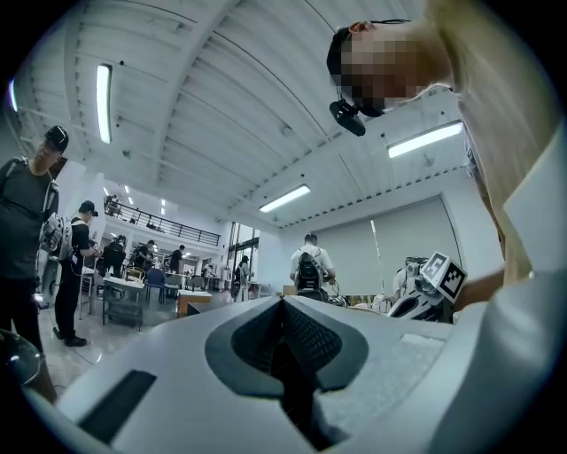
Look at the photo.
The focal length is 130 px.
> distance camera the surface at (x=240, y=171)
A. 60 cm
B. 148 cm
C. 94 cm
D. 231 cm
D
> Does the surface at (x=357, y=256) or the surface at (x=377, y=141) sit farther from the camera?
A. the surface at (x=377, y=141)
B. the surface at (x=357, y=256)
B
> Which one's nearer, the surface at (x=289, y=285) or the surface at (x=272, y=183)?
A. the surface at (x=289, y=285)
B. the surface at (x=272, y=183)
B
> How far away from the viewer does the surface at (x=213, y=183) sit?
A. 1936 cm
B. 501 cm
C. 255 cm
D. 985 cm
C
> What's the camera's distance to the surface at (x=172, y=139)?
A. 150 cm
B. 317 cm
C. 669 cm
A
